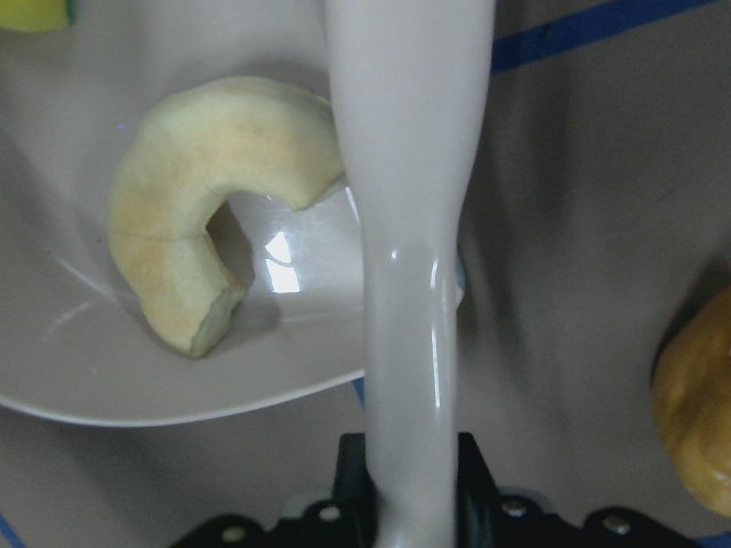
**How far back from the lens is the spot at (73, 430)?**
roughly 271 millimeters

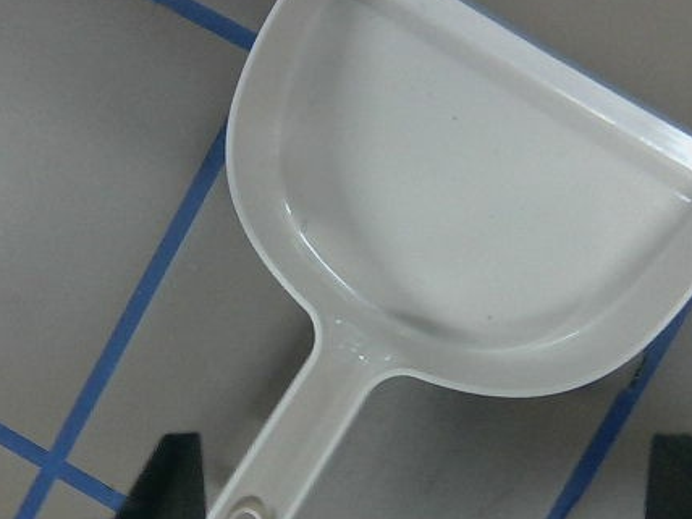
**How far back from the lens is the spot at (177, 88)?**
roughly 399 millimeters

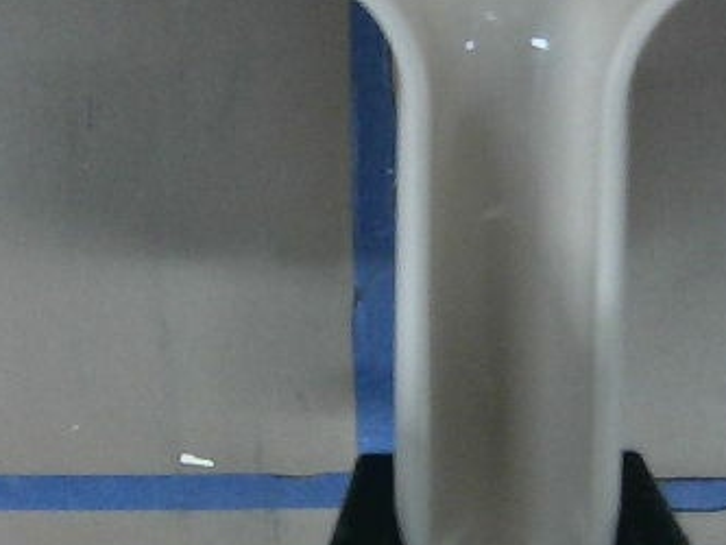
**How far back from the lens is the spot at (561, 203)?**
roughly 151 millimeters

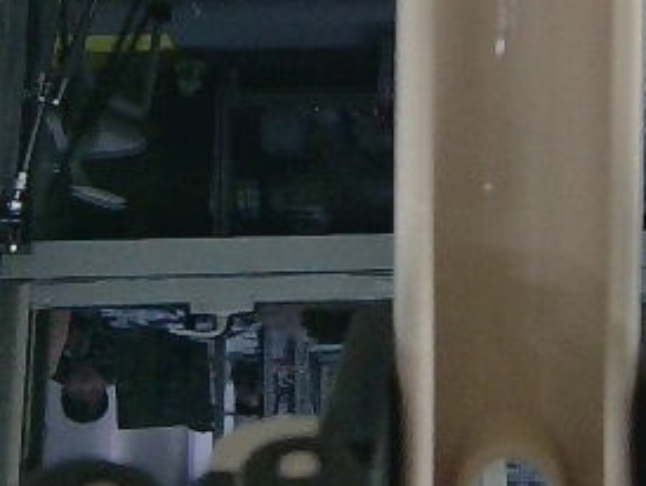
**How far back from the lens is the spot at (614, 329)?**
roughly 134 millimeters

